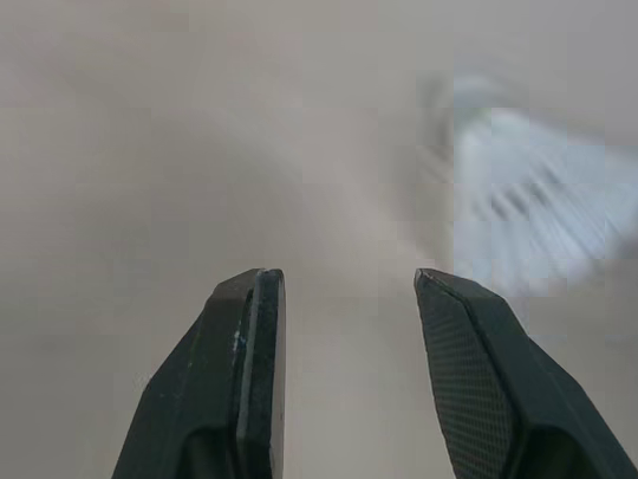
Prompt: So how far away from us is the white shuttlecock near (538, 209) in this picture?
Response: approx. 16.2 cm

Prompt: What is the Euclidean distance between the point at (565, 380) and the white shuttlecock near (538, 209)?
Response: approx. 11.1 cm

Prompt: How far back from the lens is the point at (565, 380)?
Response: approx. 6.3 cm

Prompt: Guess how far the point at (494, 134) is from the lens.
Response: approx. 17.5 cm

